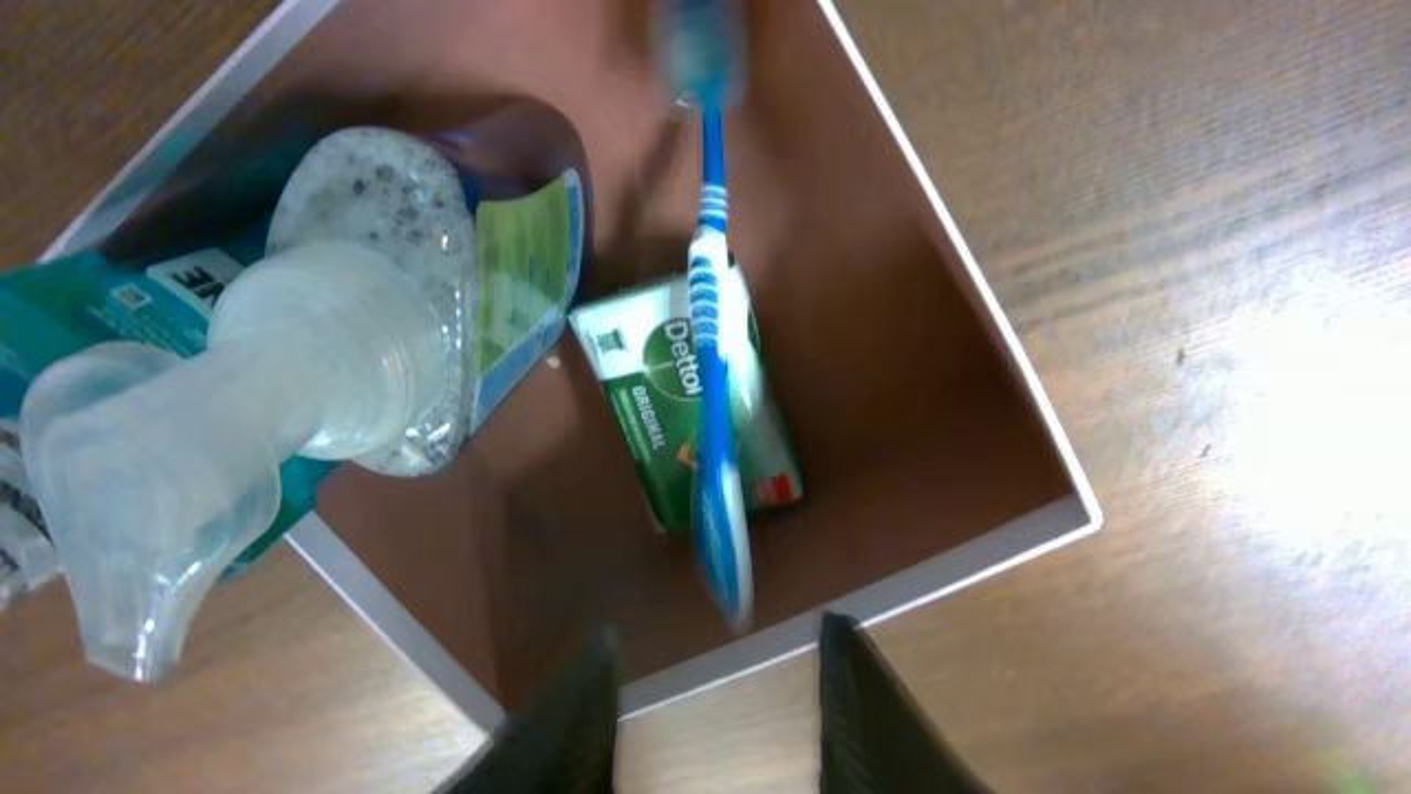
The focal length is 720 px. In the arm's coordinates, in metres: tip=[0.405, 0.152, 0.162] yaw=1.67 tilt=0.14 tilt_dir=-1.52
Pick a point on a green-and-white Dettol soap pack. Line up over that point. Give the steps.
Green-and-white Dettol soap pack: pixel (629, 327)
Where the gripper would land: (769, 297)
Offset right in the image: about -0.043 m
Offset up in the image: about -0.004 m
Image right, in the arm's axes = (cos(yaw), sin(yaw)) = (cos(1.67), sin(1.67)) = (-0.099, 0.995)
Image up, in the arm's axes = (-sin(yaw), cos(yaw)) = (-0.995, -0.099)
Move = offset right * image right + offset up * image up = -0.043 * (-0.099, 0.995) + (-0.004) * (-0.995, -0.099) = (0.008, -0.042) m
Target = tip + move = (0.405, 0.152) + (0.008, -0.042) = (0.413, 0.110) m
Length of the move = sqrt(0.008^2 + (-0.042)^2) = 0.043 m
Lined up to begin with (within 0.02 m)? 0.043 >= 0.02, so no
